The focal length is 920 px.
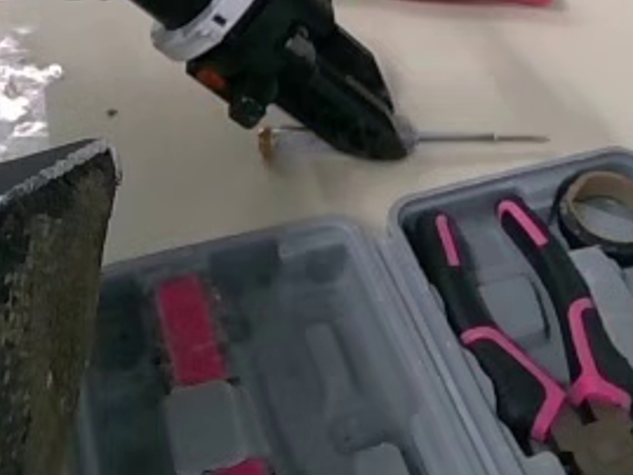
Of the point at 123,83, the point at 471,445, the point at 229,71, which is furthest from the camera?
the point at 123,83

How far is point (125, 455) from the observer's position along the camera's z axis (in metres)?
0.307

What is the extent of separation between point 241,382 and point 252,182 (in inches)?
4.30

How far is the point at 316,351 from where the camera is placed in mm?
332

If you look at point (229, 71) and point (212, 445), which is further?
point (229, 71)

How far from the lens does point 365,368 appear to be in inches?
12.81

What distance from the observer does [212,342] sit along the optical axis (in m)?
0.328

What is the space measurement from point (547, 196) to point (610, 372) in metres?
0.086

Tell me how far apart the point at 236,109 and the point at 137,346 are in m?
0.104

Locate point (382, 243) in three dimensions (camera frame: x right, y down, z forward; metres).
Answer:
(0.025, 0.002, 0.358)

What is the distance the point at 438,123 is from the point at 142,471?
208mm

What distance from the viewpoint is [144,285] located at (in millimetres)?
348

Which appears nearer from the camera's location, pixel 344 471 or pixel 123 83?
pixel 344 471

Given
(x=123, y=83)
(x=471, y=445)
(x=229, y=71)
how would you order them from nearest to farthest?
(x=471, y=445), (x=229, y=71), (x=123, y=83)

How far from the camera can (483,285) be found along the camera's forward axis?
0.350 meters

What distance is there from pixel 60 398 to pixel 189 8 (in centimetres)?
28.3

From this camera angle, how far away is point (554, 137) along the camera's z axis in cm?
41.9

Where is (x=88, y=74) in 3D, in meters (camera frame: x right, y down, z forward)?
(-0.114, -0.081, 0.454)

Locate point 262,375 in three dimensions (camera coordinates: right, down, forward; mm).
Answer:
(-18, 46, 324)

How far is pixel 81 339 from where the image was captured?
0.300 feet

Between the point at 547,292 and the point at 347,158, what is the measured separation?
0.112 meters

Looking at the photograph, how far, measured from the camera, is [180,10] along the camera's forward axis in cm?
34.8

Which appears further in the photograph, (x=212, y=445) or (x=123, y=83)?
(x=123, y=83)
